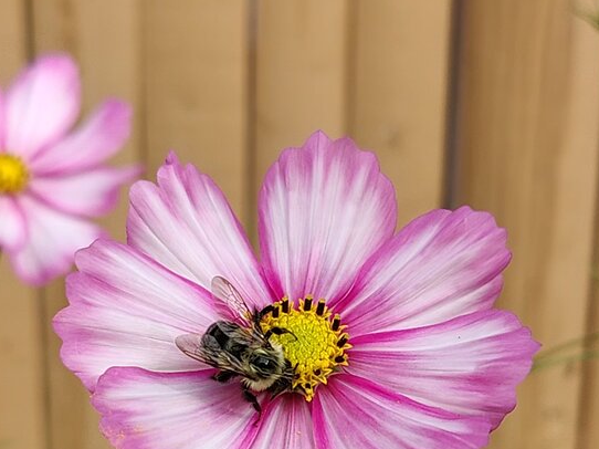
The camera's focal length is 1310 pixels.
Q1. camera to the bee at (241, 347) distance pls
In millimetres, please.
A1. 189 millimetres

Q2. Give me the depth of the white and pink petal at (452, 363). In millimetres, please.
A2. 183 millimetres

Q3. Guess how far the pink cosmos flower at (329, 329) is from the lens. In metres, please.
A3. 0.200 metres

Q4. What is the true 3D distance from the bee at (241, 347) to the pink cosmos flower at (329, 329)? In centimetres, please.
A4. 1.7 centimetres

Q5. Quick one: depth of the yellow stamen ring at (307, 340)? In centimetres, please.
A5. 19.7 centimetres

